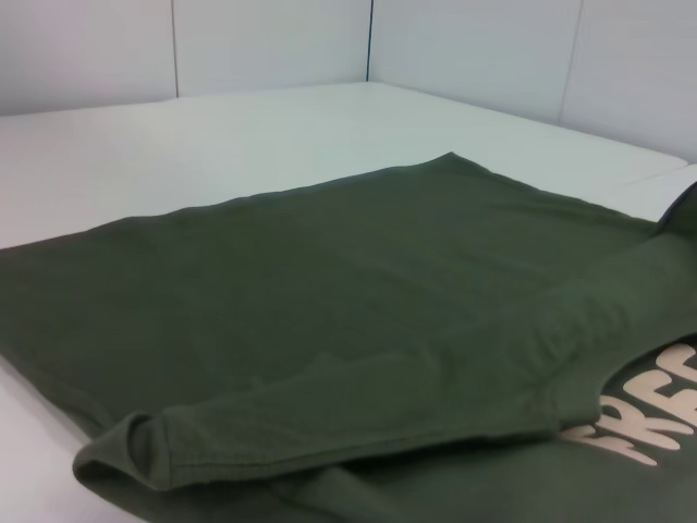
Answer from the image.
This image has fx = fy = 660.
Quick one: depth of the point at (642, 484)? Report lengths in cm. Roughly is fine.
29 centimeters
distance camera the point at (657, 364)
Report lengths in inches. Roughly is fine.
15 inches
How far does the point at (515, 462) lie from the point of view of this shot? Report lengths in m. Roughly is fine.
0.30 meters
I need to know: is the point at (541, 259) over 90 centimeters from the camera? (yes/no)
no
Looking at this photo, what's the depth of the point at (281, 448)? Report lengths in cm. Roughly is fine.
28 centimeters
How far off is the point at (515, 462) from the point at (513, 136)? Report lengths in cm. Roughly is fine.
67 centimeters
